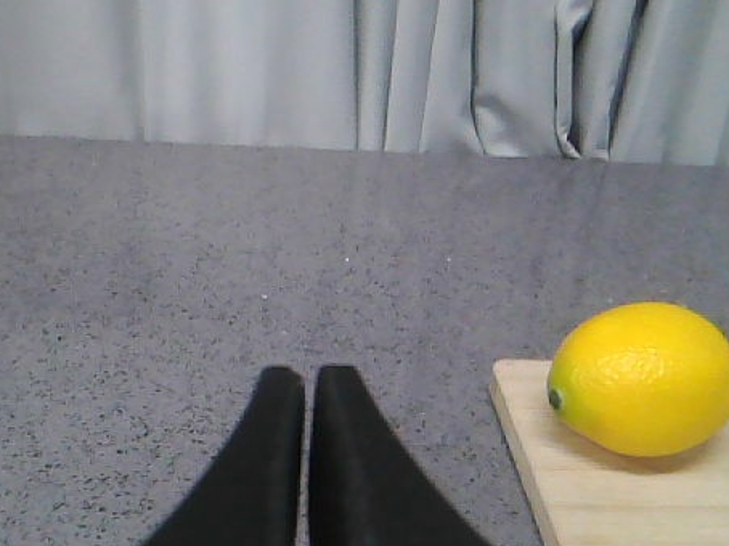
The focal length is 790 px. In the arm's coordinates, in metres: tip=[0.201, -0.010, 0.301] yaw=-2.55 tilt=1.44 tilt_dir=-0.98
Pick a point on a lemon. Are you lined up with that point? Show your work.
Lemon: at (647, 374)
Going straight down, the gripper lands: below the picture
Gap right in the picture: about 0.150 m
Gap up in the picture: about 0.171 m
Picture right, in the arm's axes = (cos(yaw), sin(yaw)) = (cos(-2.55), sin(-2.55)) = (-0.830, -0.558)
Picture up, in the arm's axes = (-sin(yaw), cos(yaw)) = (0.558, -0.830)
Move = gap right * picture right + gap up * picture up = 0.150 * (-0.830, -0.558) + 0.171 * (0.558, -0.830) = (-0.029, -0.226) m
New position = tip + move = (0.201, -0.010) + (-0.029, -0.226) = (0.172, -0.236) m
Length of the move = sqrt((-0.029)^2 + (-0.226)^2) = 0.228 m
Lined up (within 0.02 m)? 0.228 >= 0.02, so no
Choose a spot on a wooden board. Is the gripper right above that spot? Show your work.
Wooden board: at (712, 527)
Going straight down, the gripper lands: below the picture
Gap right in the picture: about 0.176 m
Gap up in the picture: about 0.138 m
Picture right, in the arm's axes = (cos(yaw), sin(yaw)) = (cos(-2.55), sin(-2.55)) = (-0.830, -0.558)
Picture up, in the arm's axes = (-sin(yaw), cos(yaw)) = (0.558, -0.830)
Move = gap right * picture right + gap up * picture up = 0.176 * (-0.830, -0.558) + 0.138 * (0.558, -0.830) = (-0.069, -0.213) m
New position = tip + move = (0.201, -0.010) + (-0.069, -0.213) = (0.132, -0.223) m
Length of the move = sqrt((-0.069)^2 + (-0.213)^2) = 0.224 m
Lined up (within 0.02 m)? 0.224 >= 0.02, so no
